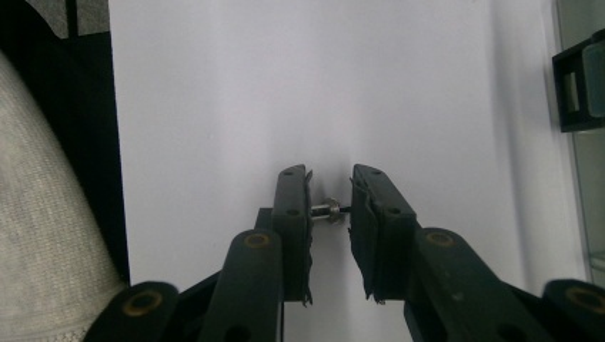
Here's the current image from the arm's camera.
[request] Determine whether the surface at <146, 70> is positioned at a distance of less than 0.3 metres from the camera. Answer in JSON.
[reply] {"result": true}
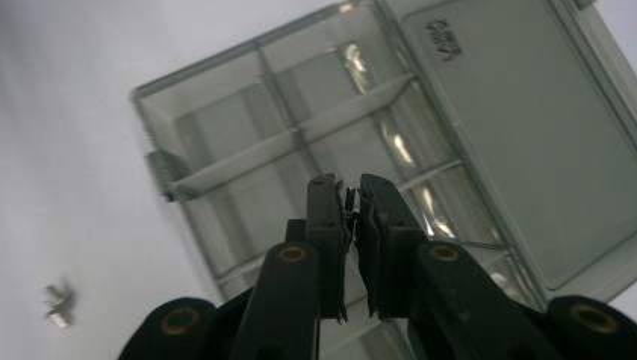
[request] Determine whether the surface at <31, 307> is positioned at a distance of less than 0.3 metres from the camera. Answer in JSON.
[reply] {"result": true}
